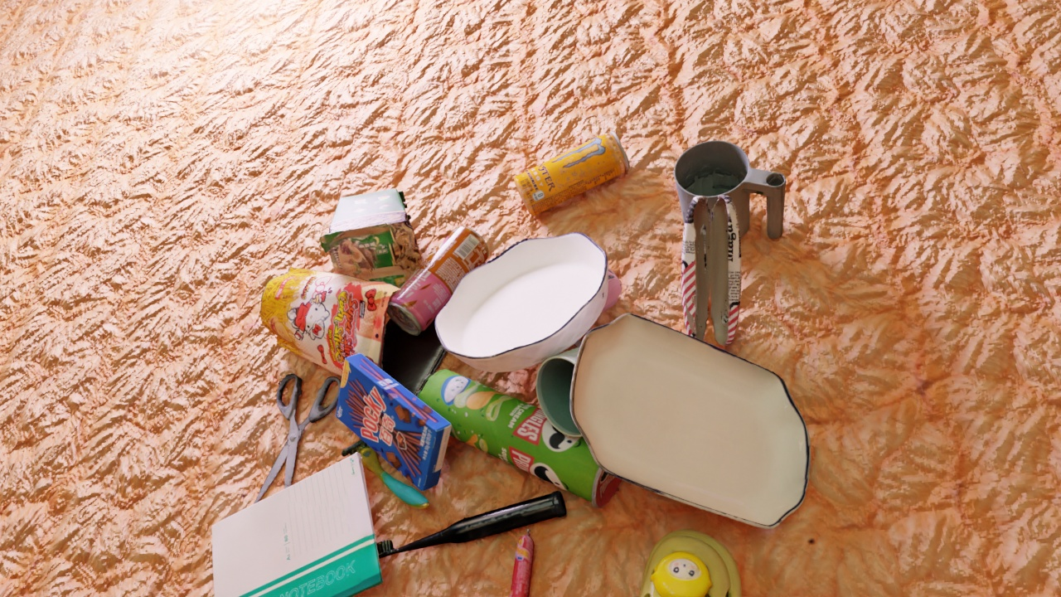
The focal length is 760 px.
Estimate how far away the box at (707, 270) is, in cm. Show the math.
Edges: (722, 194), (722, 346)
Physical span across the line of sight ≈ 16.4 cm
Span in the image = 346 - 194 = 152 px
Depth = focal length * physical span / span in the image = 760 * 16.4 / 152 = 82.0 cm
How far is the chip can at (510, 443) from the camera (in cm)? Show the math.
Edges: (423, 386), (620, 483)
Physical span across the line of sight ≈ 23.5 cm
Span in the image = sqrt((620 - 423)^2 + (483 - 386)^2) = 220 px
Depth = focal length * physical span / span in the image = 760 * 23.5 / 220 = 81.2 cm
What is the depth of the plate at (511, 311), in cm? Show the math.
Edges: (445, 349), (605, 251)
Physical span across the line of sight ≈ 20.6 cm
Span in the image = sqrt((605 - 445)^2 + (349 - 251)^2) = 188 px
Depth = focal length * physical span / span in the image = 760 * 20.6 / 188 = 83.3 cm
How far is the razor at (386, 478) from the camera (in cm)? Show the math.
Edges: (349, 446), (427, 506)
Physical span across the line of sight ≈ 11.1 cm
Span in the image = sqrt((427 - 349)^2 + (506 - 446)^2) = 98 px
Depth = focal length * physical span / span in the image = 760 * 11.1 / 98 = 86.1 cm
